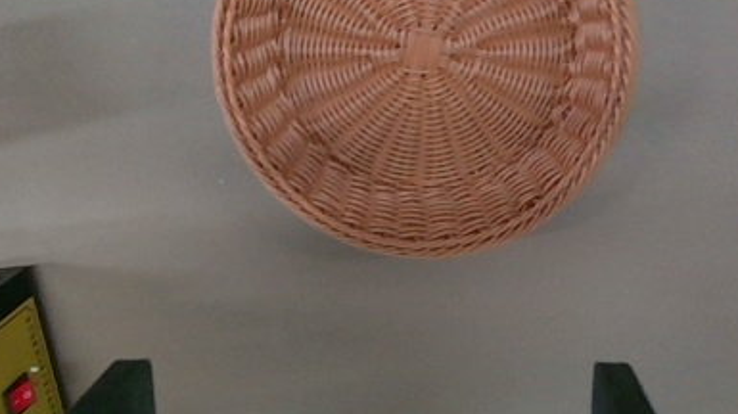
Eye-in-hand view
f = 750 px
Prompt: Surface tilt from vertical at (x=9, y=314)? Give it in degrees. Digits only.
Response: 1

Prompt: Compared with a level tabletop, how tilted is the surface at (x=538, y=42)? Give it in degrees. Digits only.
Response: 2

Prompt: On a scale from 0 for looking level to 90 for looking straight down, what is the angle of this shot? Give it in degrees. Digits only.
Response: 71

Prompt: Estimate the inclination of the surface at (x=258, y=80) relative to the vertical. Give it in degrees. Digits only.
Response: 34

